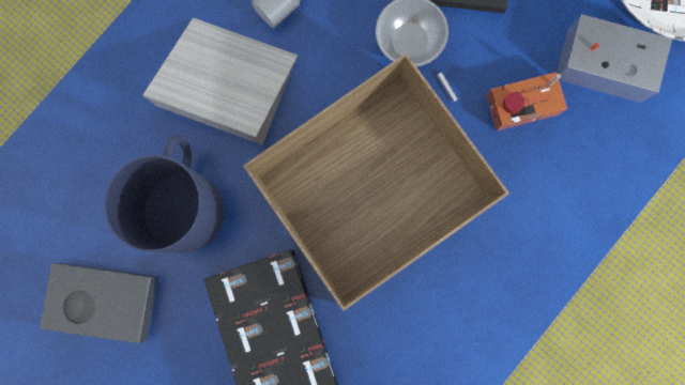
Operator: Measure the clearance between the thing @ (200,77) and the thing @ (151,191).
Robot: 30 mm
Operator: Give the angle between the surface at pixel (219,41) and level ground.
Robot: 24 deg
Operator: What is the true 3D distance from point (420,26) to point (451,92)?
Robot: 90 mm
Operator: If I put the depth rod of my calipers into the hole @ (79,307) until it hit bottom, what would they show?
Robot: 7 mm
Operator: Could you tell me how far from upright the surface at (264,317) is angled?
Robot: 90 deg
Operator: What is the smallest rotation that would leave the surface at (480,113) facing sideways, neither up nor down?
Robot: 90 deg
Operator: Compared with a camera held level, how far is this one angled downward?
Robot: 84 deg
